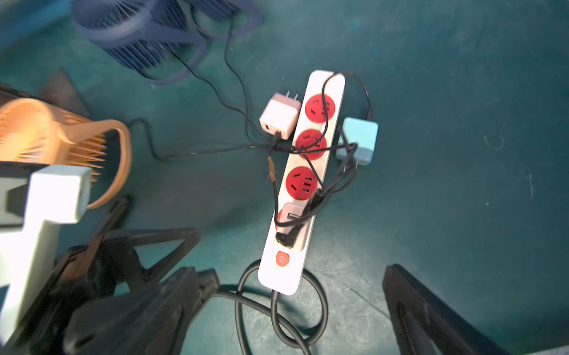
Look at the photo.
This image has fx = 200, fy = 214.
In gripper coordinates, how is the orange desk fan at (52, 126) offset from the fingertips in millimetres?

Seen from the gripper's frame, the fingertips reach the orange desk fan at (52, 126) by moving 307 mm left, 17 mm up and 188 mm forward.

By how much, and which way, is the plug at (279, 116) off to the side of the gripper in millimetres?

Taken left-right from the claw, the plug at (279, 116) is located 13 mm left.

I want to know how far the plug at (279, 116) is from the camera. I need it in millimetres.

The distance from the camera to the plug at (279, 116) is 269 mm.

